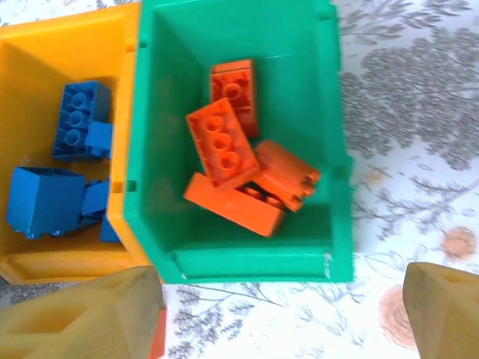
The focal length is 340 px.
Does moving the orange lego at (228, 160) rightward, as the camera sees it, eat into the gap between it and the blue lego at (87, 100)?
no
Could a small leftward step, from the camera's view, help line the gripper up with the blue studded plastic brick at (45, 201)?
yes
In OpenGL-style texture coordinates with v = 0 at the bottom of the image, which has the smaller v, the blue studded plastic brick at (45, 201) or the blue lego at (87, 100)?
the blue studded plastic brick
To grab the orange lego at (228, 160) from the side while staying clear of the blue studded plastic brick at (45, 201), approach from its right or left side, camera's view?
right
